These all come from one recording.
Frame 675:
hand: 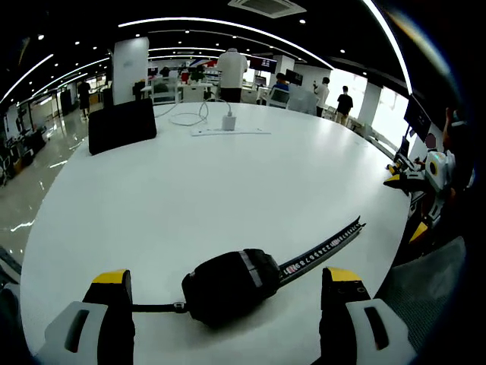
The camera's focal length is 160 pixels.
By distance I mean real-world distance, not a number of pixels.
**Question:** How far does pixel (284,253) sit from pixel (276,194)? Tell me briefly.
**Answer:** 125 millimetres

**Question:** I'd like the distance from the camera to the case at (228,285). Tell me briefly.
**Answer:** 94 millimetres or so.

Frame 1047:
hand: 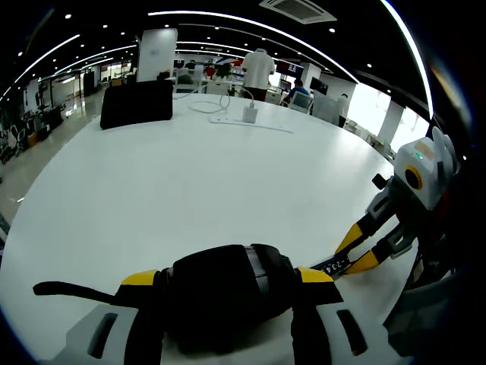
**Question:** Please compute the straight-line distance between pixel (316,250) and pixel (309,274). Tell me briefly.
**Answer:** About 104 millimetres.

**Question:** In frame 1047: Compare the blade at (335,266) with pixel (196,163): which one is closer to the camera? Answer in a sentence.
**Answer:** It looks like the blade at (335,266) is nearer.

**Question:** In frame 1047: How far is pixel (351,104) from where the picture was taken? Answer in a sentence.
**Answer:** I'd estimate 3894 millimetres.

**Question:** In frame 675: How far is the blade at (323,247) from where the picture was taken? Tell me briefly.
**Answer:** About 203 millimetres from the camera.

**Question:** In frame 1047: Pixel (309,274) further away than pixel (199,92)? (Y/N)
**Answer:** N

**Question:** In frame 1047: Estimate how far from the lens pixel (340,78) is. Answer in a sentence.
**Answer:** Its depth is about 3928 millimetres.

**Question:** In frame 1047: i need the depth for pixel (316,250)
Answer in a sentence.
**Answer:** It's roughly 175 millimetres from the lens.

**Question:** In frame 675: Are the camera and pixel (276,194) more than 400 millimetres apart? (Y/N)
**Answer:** N

